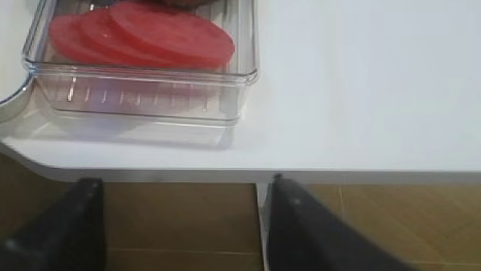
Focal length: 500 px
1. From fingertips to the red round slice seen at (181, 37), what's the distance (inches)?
8.1
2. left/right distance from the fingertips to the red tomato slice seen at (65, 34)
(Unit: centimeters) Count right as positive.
-7.2
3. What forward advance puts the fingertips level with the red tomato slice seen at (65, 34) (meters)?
0.192
